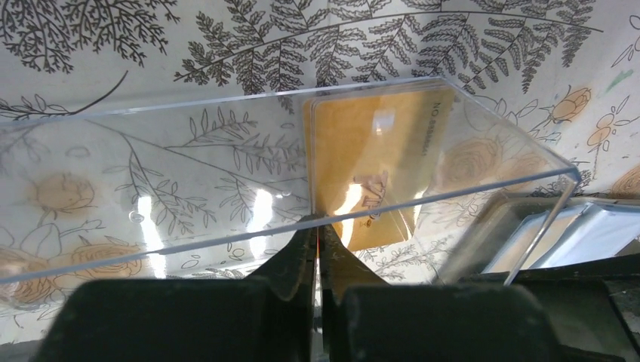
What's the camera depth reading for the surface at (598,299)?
roughly 105 mm
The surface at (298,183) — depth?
roughly 142 mm
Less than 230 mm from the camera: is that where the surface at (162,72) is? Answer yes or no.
yes
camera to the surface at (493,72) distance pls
roughly 130 mm
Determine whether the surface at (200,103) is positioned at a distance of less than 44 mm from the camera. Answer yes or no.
no
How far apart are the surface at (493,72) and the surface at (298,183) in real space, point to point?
roughly 93 mm
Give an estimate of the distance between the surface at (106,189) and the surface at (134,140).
roughly 25 mm
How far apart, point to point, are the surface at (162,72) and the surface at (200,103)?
roughly 14 mm
